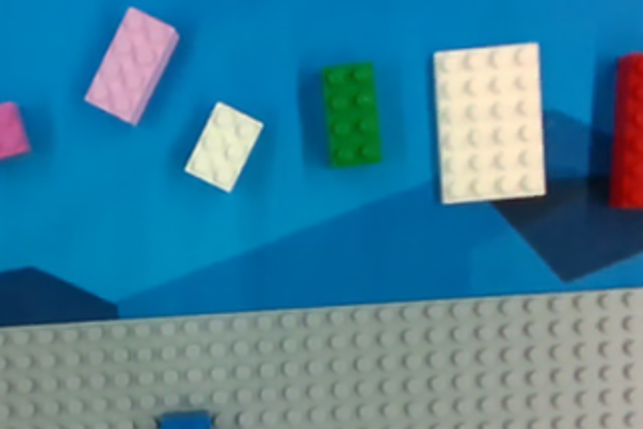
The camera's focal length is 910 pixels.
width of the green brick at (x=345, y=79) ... 0.016 metres
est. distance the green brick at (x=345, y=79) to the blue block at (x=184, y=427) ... 0.122 metres
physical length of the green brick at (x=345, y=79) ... 0.032 metres
